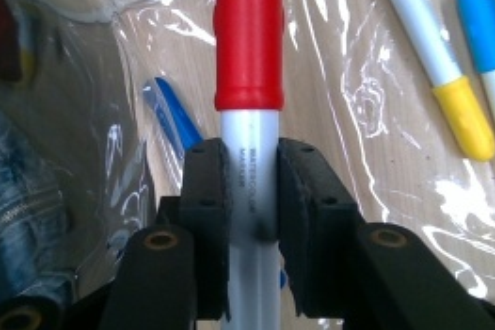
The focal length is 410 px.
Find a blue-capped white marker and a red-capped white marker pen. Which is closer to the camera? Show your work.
Blue-capped white marker: at (479, 10), depth ≈ 20.6 cm
Red-capped white marker pen: at (249, 10), depth ≈ 11.0 cm
Comparison: 11.0 < 20.6
Closer to the camera: red-capped white marker pen
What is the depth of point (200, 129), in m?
0.234
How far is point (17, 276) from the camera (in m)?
0.260
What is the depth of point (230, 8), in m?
0.112
